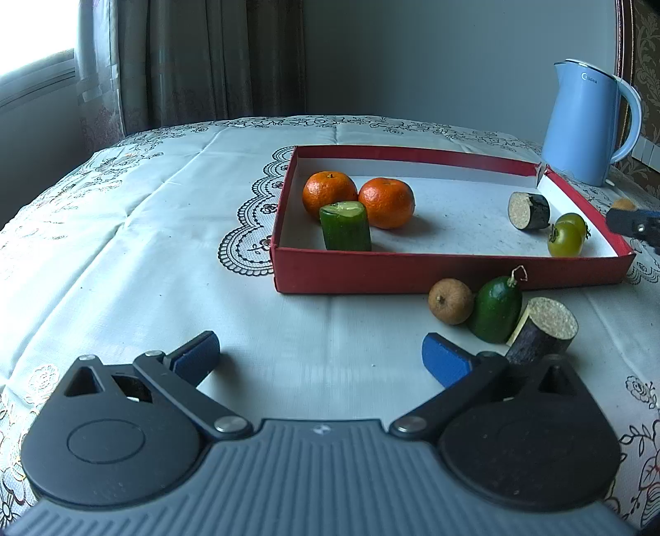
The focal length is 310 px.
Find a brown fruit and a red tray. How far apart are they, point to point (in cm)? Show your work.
Brown fruit: pixel (450, 300), depth ≈ 15.0 cm
Red tray: pixel (412, 276), depth ≈ 16.9 cm
Offset in the image plane ≈ 2.0 cm
Depth offset = 16.9 - 15.0 = 1.9 cm
Total distance = √(offset in the image plane² + depth offset²) = √(2.0² + 1.9²) = 2.8 cm
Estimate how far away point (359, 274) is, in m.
0.169
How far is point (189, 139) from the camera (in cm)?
46.2
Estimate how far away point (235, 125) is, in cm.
52.8
